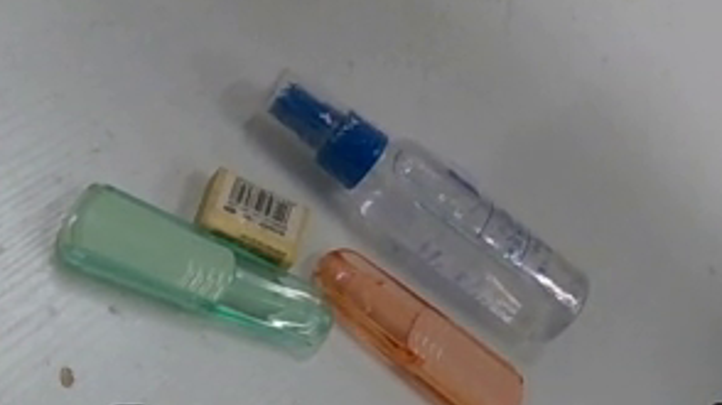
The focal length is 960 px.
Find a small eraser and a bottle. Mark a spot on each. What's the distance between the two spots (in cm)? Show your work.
Small eraser: at (239, 209), depth ≈ 30.0 cm
Bottle: at (413, 202), depth ≈ 32.3 cm
Offset in the image plane ≈ 5.3 cm
Depth offset = 32.3 - 30.0 = 2.3 cm
Total distance = √(offset in the image plane² + depth offset²) = √(5.3² + 2.3²) = 5.8 cm
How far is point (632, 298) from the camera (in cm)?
40.5
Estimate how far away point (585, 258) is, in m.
0.40
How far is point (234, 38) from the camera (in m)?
0.34
